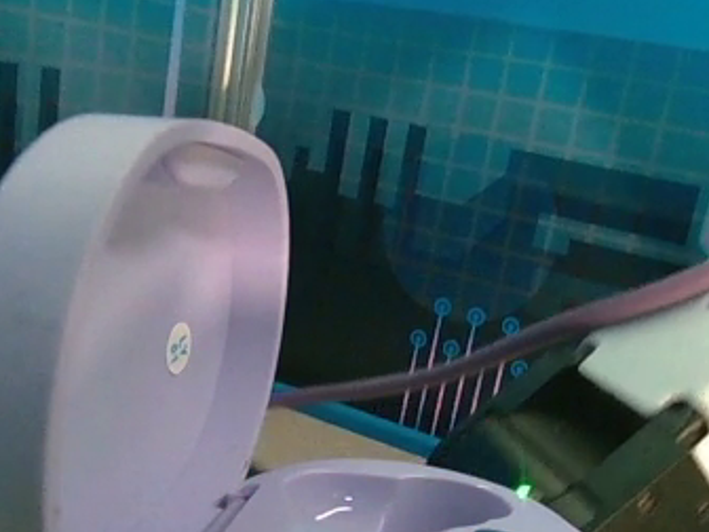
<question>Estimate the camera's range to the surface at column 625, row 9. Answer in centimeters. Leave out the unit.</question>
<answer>72</answer>
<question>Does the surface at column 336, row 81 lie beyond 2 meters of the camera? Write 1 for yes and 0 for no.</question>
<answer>0</answer>
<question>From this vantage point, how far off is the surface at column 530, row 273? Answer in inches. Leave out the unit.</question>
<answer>31</answer>
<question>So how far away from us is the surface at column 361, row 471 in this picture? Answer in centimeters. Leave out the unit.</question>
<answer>8</answer>
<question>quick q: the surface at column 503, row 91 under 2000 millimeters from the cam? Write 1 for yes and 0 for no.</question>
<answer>1</answer>
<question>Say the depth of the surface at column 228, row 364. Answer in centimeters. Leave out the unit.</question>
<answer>9</answer>
